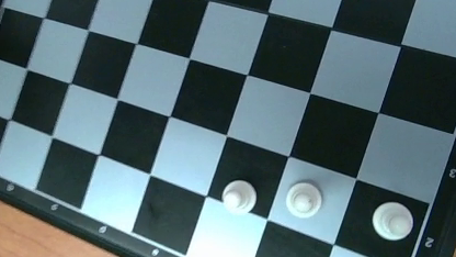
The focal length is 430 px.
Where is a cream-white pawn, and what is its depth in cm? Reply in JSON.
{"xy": [238, 194], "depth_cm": 20.4}
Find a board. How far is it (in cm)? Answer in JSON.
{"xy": [197, 30], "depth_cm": 22.3}
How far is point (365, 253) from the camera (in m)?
0.190
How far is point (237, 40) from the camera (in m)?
0.216
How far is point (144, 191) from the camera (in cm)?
22.3
